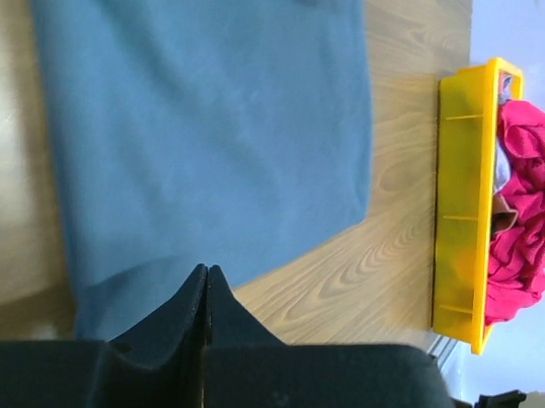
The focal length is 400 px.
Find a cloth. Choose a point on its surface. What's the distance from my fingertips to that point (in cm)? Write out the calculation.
Where the fingertips would meet: at (208, 268), depth ~ 14.9 cm
Cloth: at (517, 254), depth ~ 54.5 cm
Forward = object depth - fingertip depth = 54.5 - 14.9 = 39.6 cm
Right of the fingertips ~ 41.3 cm
Down from the fingertips ~ 2.4 cm
Straight-line distance = sqrt(forward**2 + right**2 + down**2) = sqrt(39.6**2 + 41.3**2 + 2.4**2) = 57.3 cm
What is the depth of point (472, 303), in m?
0.51
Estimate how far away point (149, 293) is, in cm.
17.1
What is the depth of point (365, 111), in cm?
31.5
